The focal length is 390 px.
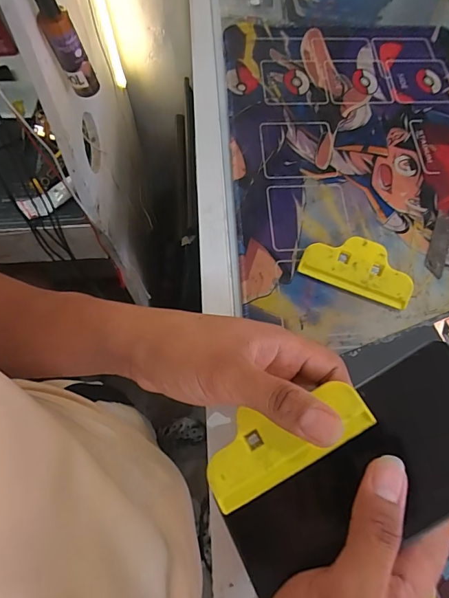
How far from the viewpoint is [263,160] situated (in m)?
0.40

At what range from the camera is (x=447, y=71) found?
0.45 metres

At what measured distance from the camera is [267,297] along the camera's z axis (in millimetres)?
346

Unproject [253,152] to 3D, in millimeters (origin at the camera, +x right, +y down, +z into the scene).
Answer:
(30, -154, 399)

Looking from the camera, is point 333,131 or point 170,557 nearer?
point 170,557

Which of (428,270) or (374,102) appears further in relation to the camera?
(374,102)

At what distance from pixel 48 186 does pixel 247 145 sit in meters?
0.45

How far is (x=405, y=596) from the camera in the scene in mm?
180

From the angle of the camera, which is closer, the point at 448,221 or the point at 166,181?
the point at 448,221

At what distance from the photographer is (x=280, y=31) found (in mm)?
463

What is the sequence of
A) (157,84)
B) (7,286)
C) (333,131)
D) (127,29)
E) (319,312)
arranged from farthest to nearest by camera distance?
(157,84), (127,29), (333,131), (319,312), (7,286)

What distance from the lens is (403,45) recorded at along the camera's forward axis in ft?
1.51

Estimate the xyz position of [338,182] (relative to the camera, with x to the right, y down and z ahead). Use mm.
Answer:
(117, -120, 389)

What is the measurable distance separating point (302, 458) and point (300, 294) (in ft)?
0.52

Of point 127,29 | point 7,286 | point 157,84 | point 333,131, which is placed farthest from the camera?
point 157,84

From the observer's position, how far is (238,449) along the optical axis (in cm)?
23.1

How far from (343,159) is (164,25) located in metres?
0.68

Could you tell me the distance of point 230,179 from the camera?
0.39m

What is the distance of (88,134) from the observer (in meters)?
0.69

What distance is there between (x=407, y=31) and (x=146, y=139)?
75.0cm

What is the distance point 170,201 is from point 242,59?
2.040 feet

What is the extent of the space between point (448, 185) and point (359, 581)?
362 millimetres

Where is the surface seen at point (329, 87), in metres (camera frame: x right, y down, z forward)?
(0.121, -0.244, 0.435)
